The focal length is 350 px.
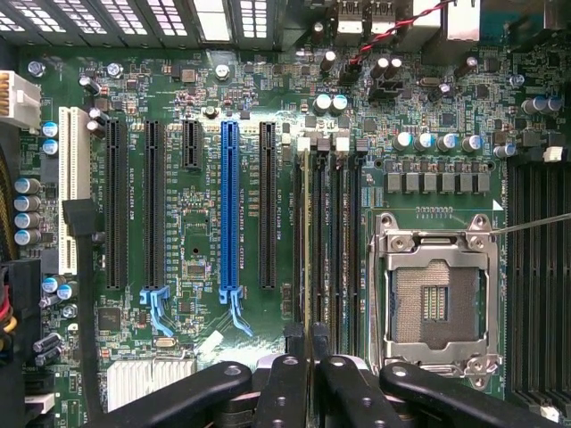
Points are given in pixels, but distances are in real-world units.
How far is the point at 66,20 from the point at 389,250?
0.20 metres

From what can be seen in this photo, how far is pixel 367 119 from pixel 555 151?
3.98 inches

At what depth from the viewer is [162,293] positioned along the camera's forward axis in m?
0.19

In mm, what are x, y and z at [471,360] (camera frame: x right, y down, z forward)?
(107, 81, 199)

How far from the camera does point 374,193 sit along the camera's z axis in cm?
20.0

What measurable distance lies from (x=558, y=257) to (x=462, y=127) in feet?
0.31

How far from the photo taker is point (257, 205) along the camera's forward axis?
0.646ft

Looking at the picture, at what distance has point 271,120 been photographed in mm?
198

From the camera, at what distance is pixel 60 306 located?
191 millimetres

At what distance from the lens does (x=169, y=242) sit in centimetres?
19.5

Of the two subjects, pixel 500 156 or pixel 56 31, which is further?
pixel 500 156

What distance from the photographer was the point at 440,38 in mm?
178

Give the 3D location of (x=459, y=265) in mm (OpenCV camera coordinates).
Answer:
(99, 27, 199)

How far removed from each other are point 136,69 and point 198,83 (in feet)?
0.11

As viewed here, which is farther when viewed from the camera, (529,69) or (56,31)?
(529,69)

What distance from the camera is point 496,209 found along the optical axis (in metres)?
0.20
